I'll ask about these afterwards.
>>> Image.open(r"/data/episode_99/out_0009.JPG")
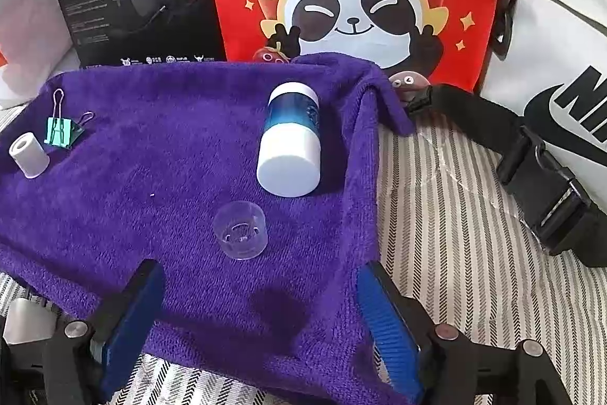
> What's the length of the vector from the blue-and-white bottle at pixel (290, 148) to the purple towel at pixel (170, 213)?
Somewhere around 8.4 cm.
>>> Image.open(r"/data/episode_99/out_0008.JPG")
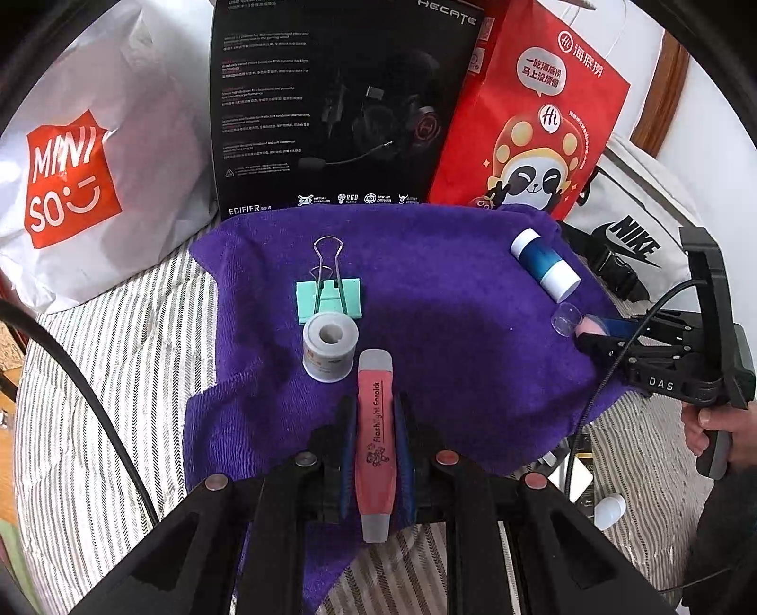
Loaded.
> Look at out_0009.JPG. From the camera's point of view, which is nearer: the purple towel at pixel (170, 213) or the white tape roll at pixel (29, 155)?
The purple towel sits closer.
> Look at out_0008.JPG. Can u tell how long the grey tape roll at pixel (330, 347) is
It's 4.0 cm long.
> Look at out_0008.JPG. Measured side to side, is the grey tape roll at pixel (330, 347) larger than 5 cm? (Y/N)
N
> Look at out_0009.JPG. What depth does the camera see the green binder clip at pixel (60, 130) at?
I'd say 25.4 cm.
